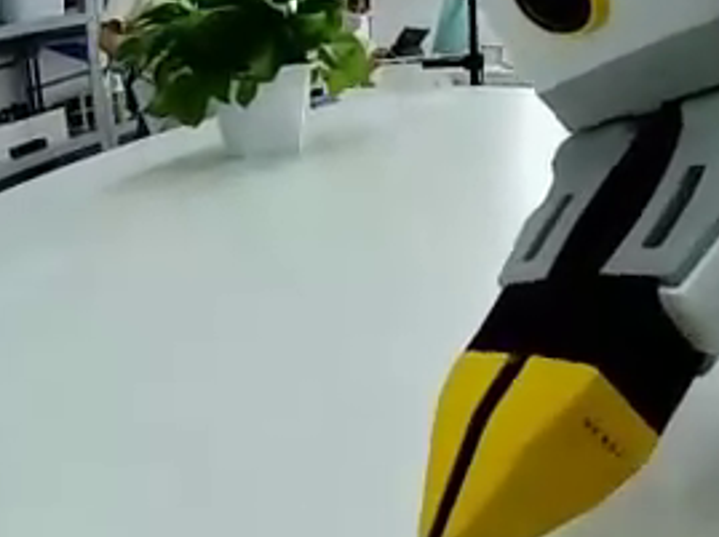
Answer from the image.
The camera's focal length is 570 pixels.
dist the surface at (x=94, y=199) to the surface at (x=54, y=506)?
Around 61.5 centimeters
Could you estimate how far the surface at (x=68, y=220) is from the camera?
Around 63.7 centimeters
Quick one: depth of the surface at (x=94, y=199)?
Around 72.1 centimeters
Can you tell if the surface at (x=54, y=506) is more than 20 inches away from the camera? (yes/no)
No
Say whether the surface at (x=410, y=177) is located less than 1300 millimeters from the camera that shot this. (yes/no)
Yes
